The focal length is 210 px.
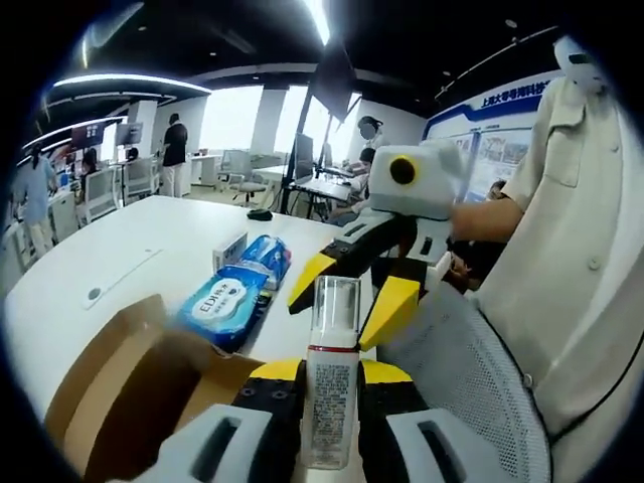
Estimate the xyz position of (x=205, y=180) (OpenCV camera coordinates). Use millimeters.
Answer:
(-2700, -1756, 3720)

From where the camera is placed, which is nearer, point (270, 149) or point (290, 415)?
point (290, 415)

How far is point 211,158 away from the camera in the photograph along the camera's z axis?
352.0 cm

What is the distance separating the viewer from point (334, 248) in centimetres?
16.9

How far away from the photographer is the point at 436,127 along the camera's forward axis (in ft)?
9.409

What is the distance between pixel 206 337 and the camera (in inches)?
9.28

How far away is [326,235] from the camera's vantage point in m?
0.732

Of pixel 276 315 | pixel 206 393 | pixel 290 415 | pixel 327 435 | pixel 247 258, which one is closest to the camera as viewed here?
pixel 290 415

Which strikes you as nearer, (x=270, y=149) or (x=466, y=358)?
(x=466, y=358)

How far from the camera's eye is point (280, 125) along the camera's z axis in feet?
11.772

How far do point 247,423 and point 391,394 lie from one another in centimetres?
5.4

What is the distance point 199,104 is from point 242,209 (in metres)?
5.115

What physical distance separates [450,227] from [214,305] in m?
0.323

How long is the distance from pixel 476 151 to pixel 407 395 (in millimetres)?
2639

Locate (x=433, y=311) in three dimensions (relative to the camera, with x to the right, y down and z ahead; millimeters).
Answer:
(154, 74, 292)

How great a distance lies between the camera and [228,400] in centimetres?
20.0

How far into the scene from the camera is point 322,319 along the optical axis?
0.111m

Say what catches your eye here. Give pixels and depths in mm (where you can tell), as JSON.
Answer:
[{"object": "blue wall poster", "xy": [484, 131], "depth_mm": 1542}, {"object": "white table", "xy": [121, 251]}, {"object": "pump bottle", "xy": [330, 388], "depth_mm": 97}, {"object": "open cardboard shoe box", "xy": [121, 393]}, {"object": "small white carton", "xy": [229, 248], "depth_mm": 414}]
